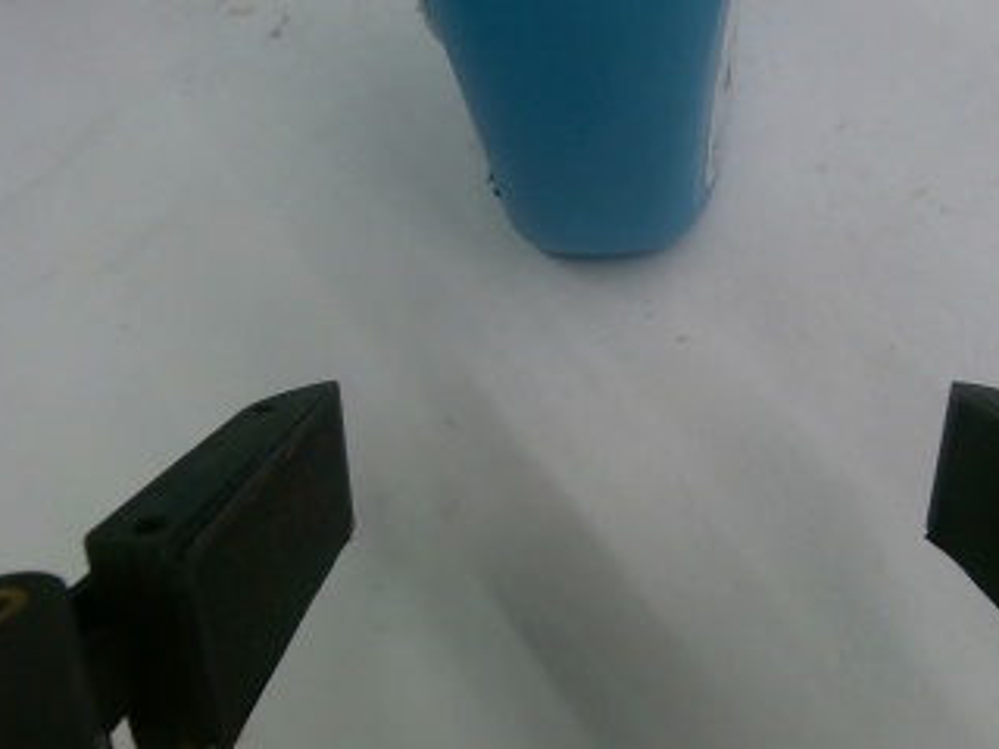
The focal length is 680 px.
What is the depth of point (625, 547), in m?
0.13
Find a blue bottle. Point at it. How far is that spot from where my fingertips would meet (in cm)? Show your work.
Where the fingertips would meet: pixel (630, 413), depth: about 11.2 cm
Blue bottle: pixel (594, 76), depth: about 9.7 cm
Forward = object depth - fingertip depth = 9.7 - 11.2 = -1.5 cm
Right of the fingertips: about -0.6 cm
Down from the fingertips: about -4.9 cm
Total distance = sqrt(forward^2 + right^2 + down^2) = sqrt((-1.5)^2 + (-0.6)^2 + (-4.9)^2) = 5.2 cm
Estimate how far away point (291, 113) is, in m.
0.16
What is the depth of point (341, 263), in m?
0.15
